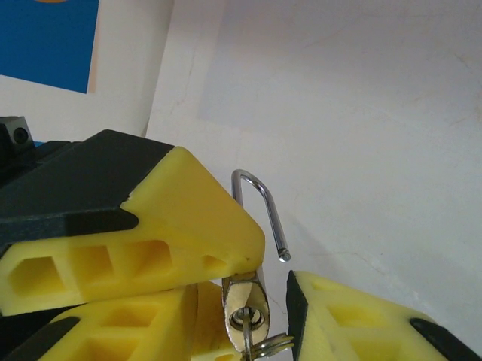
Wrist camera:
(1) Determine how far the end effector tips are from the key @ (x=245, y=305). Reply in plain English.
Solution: roughly 16 mm
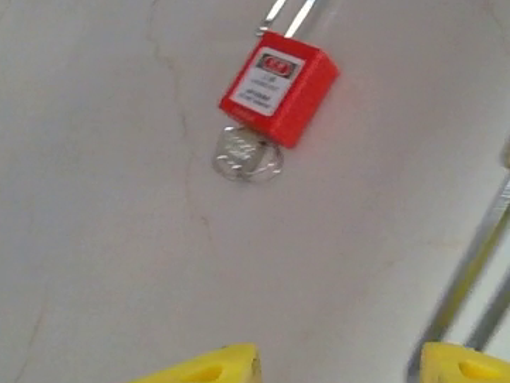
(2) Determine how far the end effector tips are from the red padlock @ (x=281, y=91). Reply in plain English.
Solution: roughly 172 mm
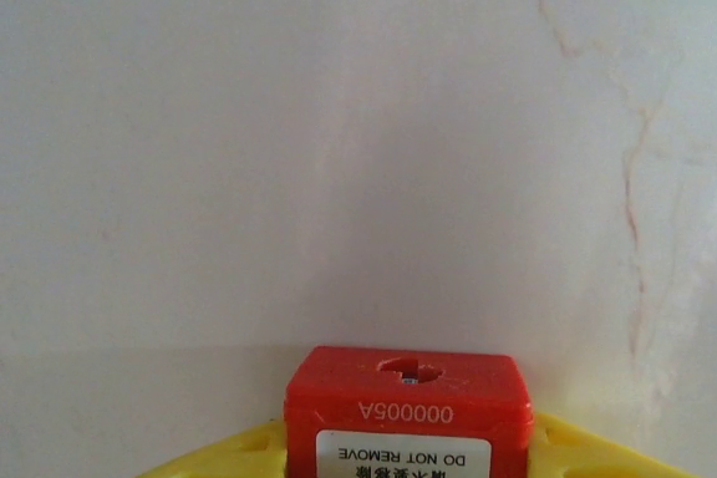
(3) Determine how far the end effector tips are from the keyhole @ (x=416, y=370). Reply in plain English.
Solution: roughly 17 mm
